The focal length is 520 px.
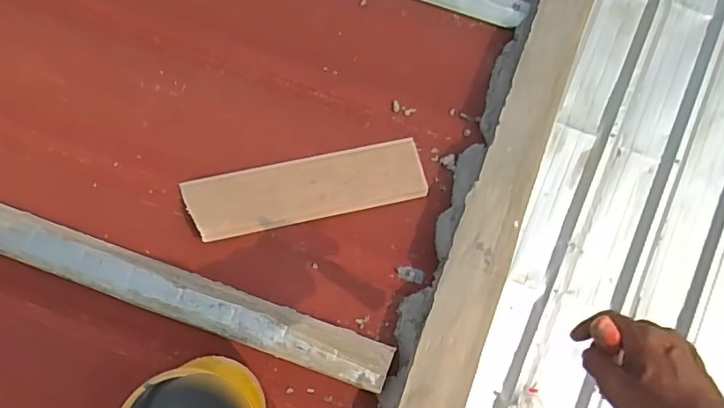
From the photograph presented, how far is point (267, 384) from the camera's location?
2.610 ft

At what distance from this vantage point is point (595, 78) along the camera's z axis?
82.24 inches

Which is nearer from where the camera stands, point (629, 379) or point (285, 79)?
point (629, 379)

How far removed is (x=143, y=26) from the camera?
0.950 metres

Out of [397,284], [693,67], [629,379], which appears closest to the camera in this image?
[629,379]

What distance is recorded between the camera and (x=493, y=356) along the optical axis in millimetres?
1865

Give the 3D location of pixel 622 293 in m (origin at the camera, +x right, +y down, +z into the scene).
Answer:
(0.917, 0.324, 1.950)

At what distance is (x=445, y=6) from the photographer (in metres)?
1.012

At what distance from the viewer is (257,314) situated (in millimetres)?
793

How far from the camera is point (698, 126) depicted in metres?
2.080

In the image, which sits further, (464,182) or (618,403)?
(464,182)

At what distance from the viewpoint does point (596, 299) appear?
194.3cm

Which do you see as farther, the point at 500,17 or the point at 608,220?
the point at 608,220

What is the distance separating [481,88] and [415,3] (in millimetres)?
204

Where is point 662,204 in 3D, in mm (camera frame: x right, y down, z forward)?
(1083, 5, 2027)

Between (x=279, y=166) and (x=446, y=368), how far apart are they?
0.428 m

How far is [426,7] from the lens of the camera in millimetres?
1011

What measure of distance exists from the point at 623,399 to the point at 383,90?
26.14 inches

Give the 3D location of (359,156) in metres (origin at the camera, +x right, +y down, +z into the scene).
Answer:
(-0.007, -0.082, 0.923)

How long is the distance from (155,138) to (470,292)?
1.925 feet

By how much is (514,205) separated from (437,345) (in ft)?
0.839

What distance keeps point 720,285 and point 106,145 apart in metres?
2.101

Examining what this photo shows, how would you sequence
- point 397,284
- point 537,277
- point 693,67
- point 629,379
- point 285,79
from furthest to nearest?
point 693,67 → point 537,277 → point 285,79 → point 397,284 → point 629,379
